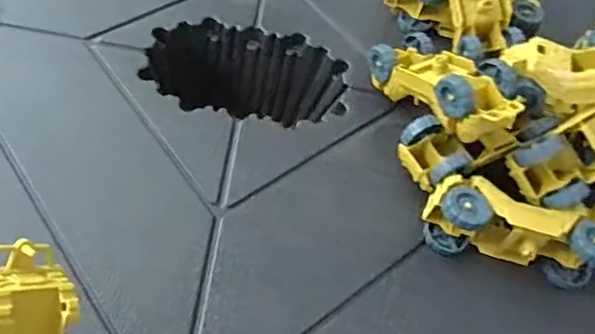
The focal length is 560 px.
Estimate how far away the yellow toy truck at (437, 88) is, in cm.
55.6
